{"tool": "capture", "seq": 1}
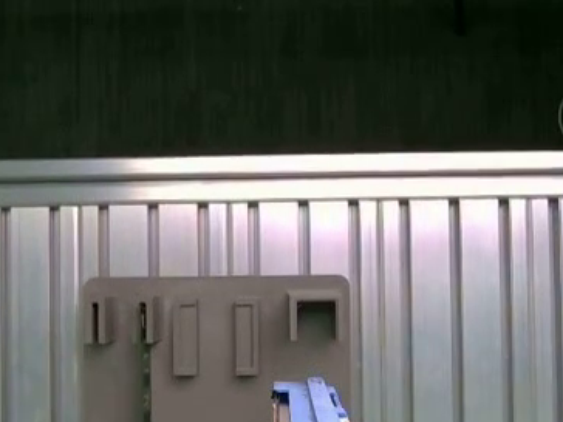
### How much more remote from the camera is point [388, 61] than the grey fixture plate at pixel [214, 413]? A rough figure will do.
3 ft

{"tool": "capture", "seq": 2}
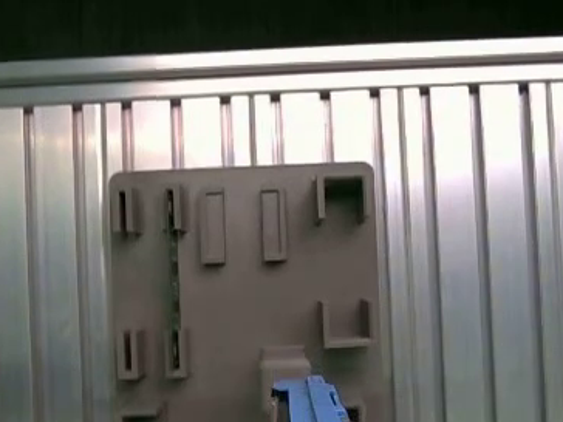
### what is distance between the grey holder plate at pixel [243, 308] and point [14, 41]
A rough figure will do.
4 ft

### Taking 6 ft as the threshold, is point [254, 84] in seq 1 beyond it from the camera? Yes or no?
no

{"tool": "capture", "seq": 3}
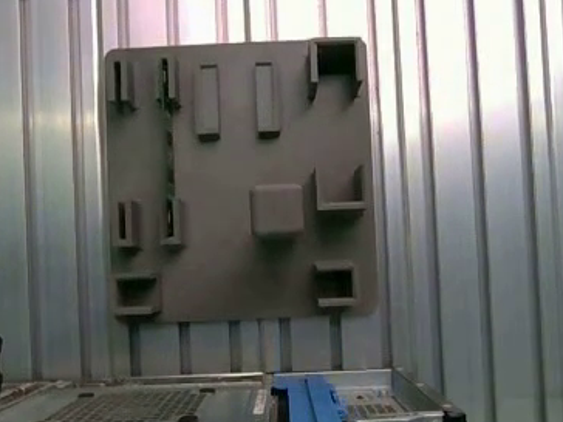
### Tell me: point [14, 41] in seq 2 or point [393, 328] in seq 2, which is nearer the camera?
point [393, 328] in seq 2

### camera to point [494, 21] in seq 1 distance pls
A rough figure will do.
4 ft

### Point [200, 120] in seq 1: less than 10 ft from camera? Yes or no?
yes

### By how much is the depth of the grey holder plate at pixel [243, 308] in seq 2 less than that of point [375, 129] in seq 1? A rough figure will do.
3 ft

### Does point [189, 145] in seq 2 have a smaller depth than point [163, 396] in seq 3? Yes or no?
no

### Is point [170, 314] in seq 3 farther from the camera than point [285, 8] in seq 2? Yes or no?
no

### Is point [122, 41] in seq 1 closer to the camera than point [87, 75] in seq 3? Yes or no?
no

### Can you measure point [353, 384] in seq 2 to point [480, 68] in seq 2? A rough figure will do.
1 ft

